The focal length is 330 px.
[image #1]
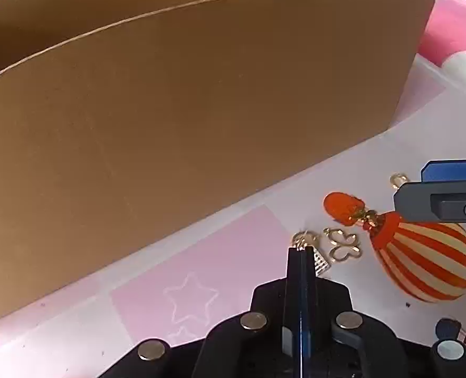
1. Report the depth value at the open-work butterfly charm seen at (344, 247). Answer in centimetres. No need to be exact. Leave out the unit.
16
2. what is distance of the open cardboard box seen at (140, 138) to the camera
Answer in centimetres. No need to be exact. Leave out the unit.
11
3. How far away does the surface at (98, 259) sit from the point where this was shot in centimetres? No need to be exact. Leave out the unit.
16
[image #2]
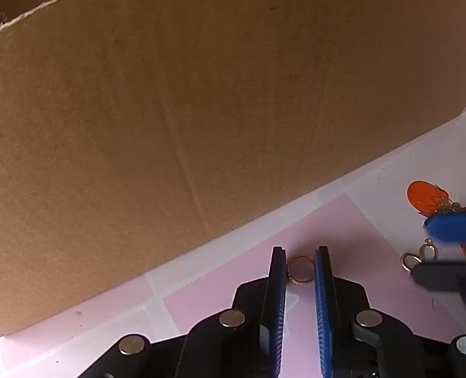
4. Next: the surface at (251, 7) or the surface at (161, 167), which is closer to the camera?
surface at (251, 7)
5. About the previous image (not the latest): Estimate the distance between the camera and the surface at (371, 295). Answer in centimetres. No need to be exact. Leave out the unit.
15
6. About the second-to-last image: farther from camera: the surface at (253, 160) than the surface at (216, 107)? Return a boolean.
true
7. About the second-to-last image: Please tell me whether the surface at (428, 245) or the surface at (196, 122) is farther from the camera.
surface at (428, 245)
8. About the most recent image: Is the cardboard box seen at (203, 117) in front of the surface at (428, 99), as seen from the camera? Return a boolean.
true
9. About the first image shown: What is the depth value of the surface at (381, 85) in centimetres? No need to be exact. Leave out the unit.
17
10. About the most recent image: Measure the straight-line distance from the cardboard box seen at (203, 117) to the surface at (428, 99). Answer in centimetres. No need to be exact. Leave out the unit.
12
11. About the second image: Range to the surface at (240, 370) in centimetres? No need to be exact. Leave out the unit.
7
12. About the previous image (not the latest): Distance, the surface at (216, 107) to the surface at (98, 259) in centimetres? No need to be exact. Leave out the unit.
10
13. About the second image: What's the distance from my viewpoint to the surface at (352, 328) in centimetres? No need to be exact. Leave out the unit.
7
